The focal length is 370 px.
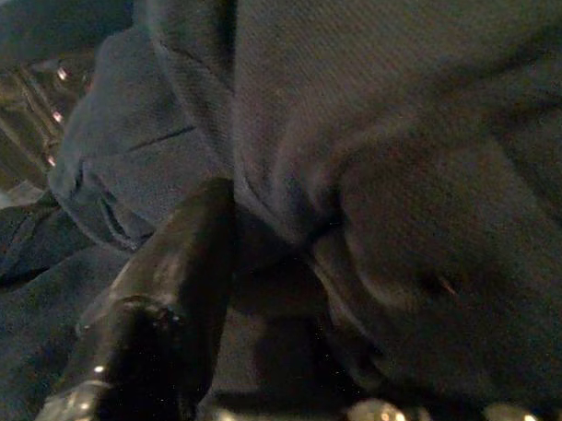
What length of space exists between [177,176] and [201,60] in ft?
0.11

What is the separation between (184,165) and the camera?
0.335 feet

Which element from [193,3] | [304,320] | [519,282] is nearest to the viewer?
[519,282]

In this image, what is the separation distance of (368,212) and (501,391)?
39 millimetres

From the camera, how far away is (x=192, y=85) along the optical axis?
0.09 m

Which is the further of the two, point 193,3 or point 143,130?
point 143,130

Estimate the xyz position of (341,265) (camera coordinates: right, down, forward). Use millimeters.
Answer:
(13, 12, 79)

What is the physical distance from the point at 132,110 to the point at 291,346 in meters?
0.08

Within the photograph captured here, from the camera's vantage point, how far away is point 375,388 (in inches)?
3.08

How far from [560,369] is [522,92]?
4.5 cm

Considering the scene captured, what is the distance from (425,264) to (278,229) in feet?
0.12

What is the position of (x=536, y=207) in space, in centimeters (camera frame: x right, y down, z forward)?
(4.0, 0.0, 5.7)

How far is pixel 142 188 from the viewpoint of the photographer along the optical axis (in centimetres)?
10.7

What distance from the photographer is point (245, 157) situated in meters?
0.08

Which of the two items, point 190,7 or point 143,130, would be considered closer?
point 190,7

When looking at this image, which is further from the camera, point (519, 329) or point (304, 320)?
point (304, 320)

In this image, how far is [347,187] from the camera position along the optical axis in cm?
6.4

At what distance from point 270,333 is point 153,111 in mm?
72

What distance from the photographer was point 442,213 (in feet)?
0.19

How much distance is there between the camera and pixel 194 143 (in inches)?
3.96

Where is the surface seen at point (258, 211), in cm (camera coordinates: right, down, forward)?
(-0.5, 0.0, 8.7)

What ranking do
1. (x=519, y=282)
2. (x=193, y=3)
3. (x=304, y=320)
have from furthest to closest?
(x=304, y=320), (x=193, y=3), (x=519, y=282)

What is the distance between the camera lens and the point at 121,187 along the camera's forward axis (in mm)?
111
